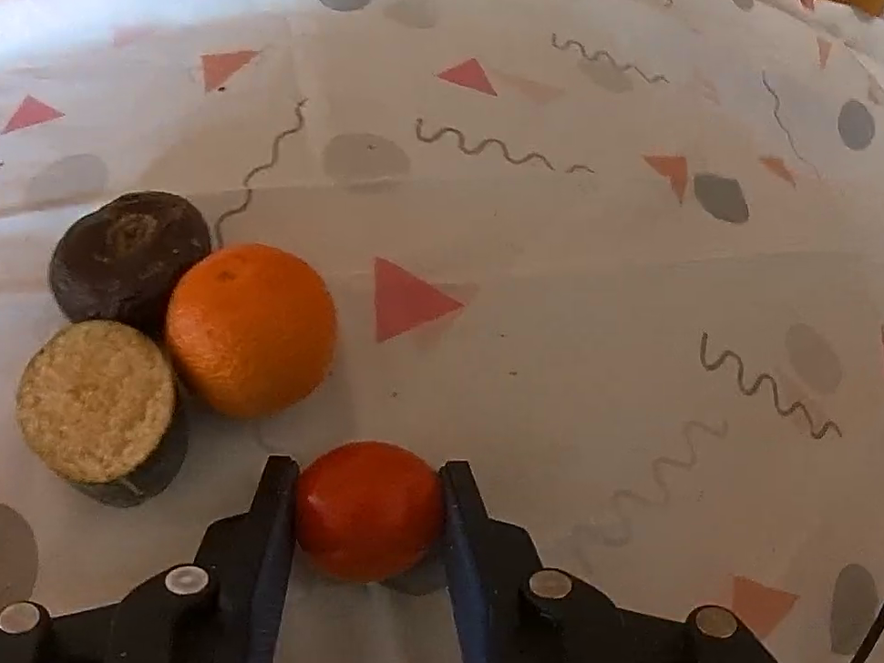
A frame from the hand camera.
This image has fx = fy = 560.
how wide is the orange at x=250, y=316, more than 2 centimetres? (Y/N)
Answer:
Y.
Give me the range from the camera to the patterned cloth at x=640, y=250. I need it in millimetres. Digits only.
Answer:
176
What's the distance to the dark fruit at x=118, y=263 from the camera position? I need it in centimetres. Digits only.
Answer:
12.6
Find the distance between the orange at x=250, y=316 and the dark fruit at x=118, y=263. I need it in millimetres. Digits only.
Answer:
40
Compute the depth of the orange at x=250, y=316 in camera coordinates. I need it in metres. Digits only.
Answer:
0.114
